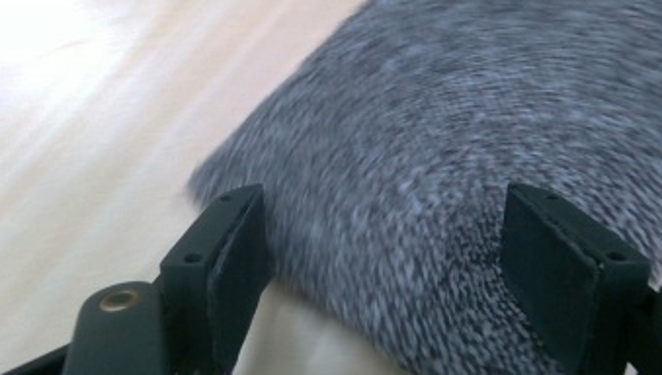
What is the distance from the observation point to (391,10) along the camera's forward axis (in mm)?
156

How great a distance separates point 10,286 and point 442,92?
13.0 cm

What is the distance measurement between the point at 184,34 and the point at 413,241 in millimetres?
110

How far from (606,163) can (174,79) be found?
0.437 ft

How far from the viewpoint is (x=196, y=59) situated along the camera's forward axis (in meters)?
0.145

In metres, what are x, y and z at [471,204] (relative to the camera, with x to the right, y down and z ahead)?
(0.034, 0.004, 0.102)

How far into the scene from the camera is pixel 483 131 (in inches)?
4.62

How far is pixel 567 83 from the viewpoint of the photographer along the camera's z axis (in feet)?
0.440

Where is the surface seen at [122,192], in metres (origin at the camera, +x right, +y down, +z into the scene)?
(-0.060, 0.001, 0.123)

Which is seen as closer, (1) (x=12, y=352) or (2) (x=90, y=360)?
(2) (x=90, y=360)

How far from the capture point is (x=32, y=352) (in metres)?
0.104

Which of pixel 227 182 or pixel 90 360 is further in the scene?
pixel 227 182

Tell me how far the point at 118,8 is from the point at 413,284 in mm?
143

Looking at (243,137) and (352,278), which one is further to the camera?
(243,137)

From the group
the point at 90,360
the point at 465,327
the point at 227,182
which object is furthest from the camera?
the point at 227,182

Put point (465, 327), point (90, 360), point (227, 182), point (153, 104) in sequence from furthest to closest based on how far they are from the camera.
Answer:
1. point (153, 104)
2. point (227, 182)
3. point (465, 327)
4. point (90, 360)

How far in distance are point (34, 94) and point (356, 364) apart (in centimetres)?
13.0

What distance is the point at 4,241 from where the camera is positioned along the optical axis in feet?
0.380

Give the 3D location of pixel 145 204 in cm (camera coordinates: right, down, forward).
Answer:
(-5.3, 0.5, 12.2)

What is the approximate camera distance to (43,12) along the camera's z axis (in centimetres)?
15.3

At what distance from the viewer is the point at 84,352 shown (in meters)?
0.054

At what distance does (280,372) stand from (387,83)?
8.7 centimetres

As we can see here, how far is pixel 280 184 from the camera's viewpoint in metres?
0.107
